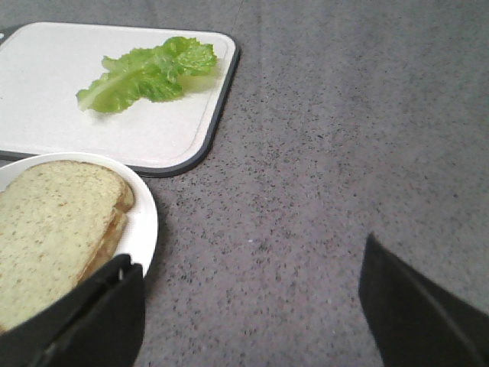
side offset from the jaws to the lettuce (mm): left 110
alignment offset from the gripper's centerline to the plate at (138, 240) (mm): left 81, down 73
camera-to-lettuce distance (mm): 408
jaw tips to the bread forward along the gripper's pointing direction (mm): 140
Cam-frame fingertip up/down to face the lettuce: up
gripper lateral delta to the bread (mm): left 129
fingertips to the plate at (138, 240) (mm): 183
